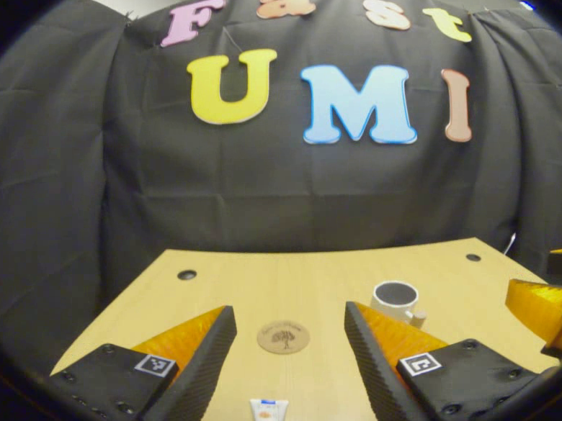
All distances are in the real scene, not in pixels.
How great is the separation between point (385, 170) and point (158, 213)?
0.929m

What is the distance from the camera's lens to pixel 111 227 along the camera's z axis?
902 millimetres

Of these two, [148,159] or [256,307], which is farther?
[148,159]

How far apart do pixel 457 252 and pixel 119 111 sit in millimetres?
1531

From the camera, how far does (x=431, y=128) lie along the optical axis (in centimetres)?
70.0

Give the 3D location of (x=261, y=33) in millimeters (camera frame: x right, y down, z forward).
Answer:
(-98, -834, 687)

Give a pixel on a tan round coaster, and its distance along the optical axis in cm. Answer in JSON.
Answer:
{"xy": [283, 337], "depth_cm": 38.2}

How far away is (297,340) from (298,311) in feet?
0.307

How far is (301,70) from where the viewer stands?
2.377 ft

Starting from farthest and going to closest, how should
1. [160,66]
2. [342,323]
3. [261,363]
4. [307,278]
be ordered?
1. [160,66]
2. [307,278]
3. [342,323]
4. [261,363]

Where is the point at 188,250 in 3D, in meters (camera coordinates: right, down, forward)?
(-0.399, 0.193, 0.925)

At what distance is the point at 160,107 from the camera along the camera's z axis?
776 mm

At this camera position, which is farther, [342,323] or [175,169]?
[175,169]

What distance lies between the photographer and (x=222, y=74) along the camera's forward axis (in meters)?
0.750

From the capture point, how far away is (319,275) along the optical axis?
0.615 metres

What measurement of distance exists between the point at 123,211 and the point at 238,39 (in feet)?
3.256

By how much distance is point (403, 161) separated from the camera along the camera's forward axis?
75.7 centimetres

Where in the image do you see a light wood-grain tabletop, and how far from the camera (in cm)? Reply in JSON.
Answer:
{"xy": [298, 279], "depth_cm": 60.0}

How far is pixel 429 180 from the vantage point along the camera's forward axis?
76.3cm
